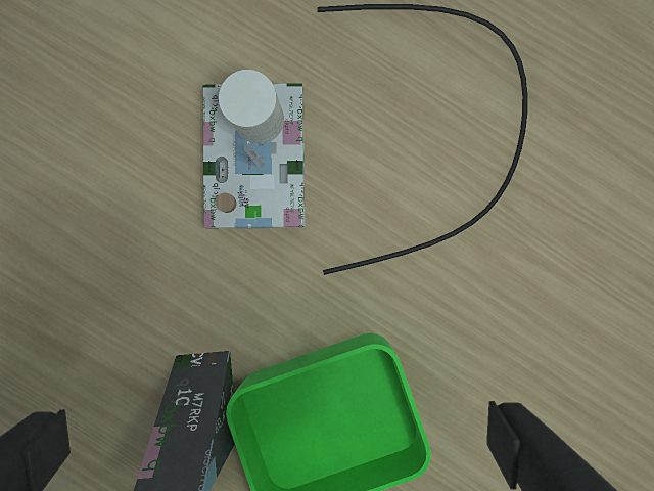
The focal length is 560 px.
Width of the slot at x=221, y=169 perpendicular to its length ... 1.0 cm
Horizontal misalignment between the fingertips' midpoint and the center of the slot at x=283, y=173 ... 10.7 cm
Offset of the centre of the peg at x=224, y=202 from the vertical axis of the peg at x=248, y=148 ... 3.9 cm
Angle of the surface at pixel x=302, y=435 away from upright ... 90°
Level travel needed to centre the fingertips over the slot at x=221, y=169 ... 12.9 cm
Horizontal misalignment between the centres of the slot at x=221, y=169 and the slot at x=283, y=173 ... 4.7 cm
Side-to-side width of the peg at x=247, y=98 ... 3.8 cm
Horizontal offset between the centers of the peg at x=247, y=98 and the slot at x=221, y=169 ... 4.8 cm
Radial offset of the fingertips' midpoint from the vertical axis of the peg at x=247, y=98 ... 15.1 cm
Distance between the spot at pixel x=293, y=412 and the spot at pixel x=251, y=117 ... 22.9 cm
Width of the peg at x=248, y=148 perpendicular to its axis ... 0.5 cm
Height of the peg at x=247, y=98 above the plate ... 5.8 cm
